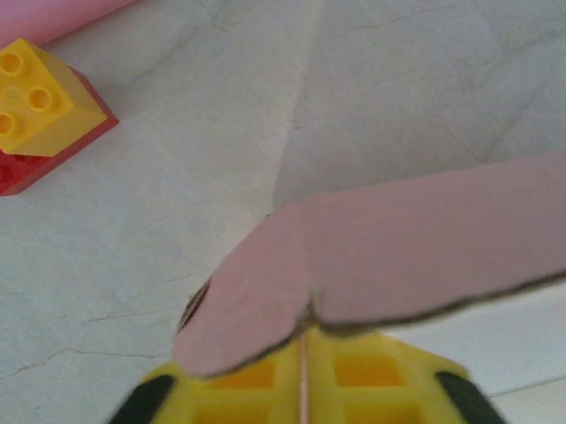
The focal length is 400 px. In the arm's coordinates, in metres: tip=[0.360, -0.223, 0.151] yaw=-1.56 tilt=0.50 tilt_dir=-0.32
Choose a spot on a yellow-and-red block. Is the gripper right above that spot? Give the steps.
Yellow-and-red block: pixel (44, 113)
Going straight down, the gripper lands at: (261, 249)
Gap right in the image ≈ -0.086 m
Gap up in the image ≈ 0.063 m
Image right, in the arm's axes = (cos(yaw), sin(yaw)) = (cos(-1.56), sin(-1.56)) = (0.011, -1.000)
Image up, in the arm's axes = (-sin(yaw), cos(yaw)) = (1.000, 0.011)
Move = gap right × image right + gap up × image up = -0.086 × (0.011, -1.000) + 0.063 × (1.000, 0.011) = (0.062, 0.087) m
Target = tip + move = (0.360, -0.223) + (0.062, 0.087) = (0.422, -0.136) m
Length of the move = √(0.062² + 0.087²) = 0.107 m
Lined up (within 0.02 m)? 0.107 ≥ 0.02, so no
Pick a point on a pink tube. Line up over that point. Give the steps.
Pink tube: pixel (37, 9)
Going straight down, the gripper lands at: (261, 249)
Gap right in the image ≈ -0.102 m
Gap up in the image ≈ 0.115 m
Image right, in the arm's axes = (cos(yaw), sin(yaw)) = (cos(-1.56), sin(-1.56)) = (0.011, -1.000)
Image up, in the arm's axes = (-sin(yaw), cos(yaw)) = (1.000, 0.011)
Move = gap right × image right + gap up × image up = -0.102 × (0.011, -1.000) + 0.115 × (1.000, 0.011) = (0.114, 0.103) m
Target = tip + move = (0.360, -0.223) + (0.114, 0.103) = (0.474, -0.120) m
Length of the move = √(0.114² + 0.103²) = 0.154 m
Already lined up (within 0.02 m)? 0.154 ≥ 0.02, so no
